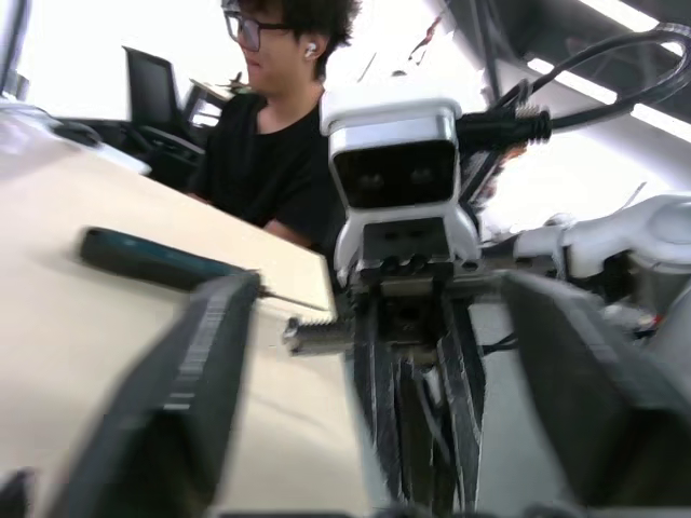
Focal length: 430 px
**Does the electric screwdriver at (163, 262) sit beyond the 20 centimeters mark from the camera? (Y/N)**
Y

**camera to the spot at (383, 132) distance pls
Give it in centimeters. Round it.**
13 centimeters

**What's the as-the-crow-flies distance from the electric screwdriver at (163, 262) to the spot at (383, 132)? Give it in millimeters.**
343 millimeters

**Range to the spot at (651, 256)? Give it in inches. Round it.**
11 inches

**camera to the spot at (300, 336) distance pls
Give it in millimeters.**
182 millimeters

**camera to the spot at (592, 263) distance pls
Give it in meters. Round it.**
0.32 meters

